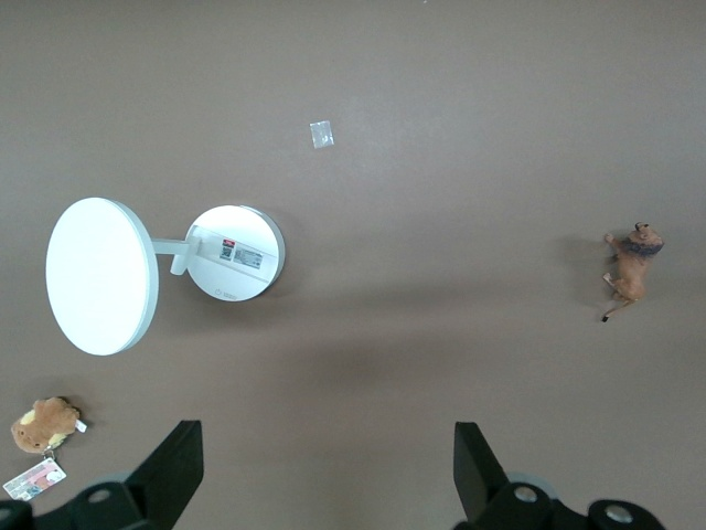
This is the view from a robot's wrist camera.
(1) dist the spot at x=88, y=155 to the tag at pixel x=35, y=479, in centimeters?
Solution: 46.5 cm
(2) Estimate the camera's range to the spot at x=334, y=361. I need it in centimeters.
Solution: Roughly 56.9 cm from the viewpoint.
(3) Camera-to-tag at pixel x=35, y=479 range, in centimeters?
Solution: Roughly 60.6 cm from the viewpoint.
(4) how far apart the spot at x=334, y=361 and the spot at x=210, y=17
I need it in centimeters.
Solution: Estimated: 45.4 cm.
(5) From this vantage point, how far off is the spot at x=84, y=221, in centimeters?
Solution: Roughly 31.2 cm.
(6) Checking: how far is the spot at x=210, y=17 from my camera right now, in centimeters?
Solution: 50.9 cm, roughly.
(7) How far from the spot at x=84, y=221 is the spot at x=458, y=46, in centimeters?
Solution: Straight line: 43.9 cm.
(8) So how far is the spot at x=526, y=313 from the spot at x=22, y=499, in centimeters?
Solution: Just about 75.6 cm.
